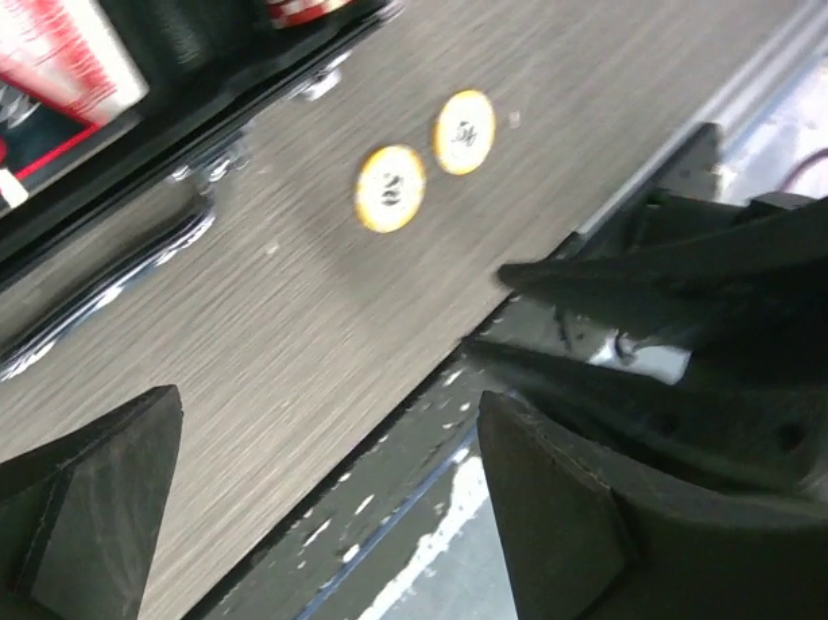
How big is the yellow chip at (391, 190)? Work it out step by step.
Physical size ≈ 4.0 cm
Edges: (391, 146), (391, 231)
Apparent size = 231 - 146 = 85 px
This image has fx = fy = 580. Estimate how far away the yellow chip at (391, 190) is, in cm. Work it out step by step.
Distance = focal length * physical size / apparent size = 580 * 4.0 / 85 = 27.3 cm
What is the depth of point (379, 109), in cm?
25.9
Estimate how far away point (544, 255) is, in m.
0.371
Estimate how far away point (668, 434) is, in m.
0.159
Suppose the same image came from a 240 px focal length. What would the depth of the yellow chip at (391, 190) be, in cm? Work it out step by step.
Distance = focal length * physical size / apparent size = 240 * 4.0 / 85 = 11.3 cm
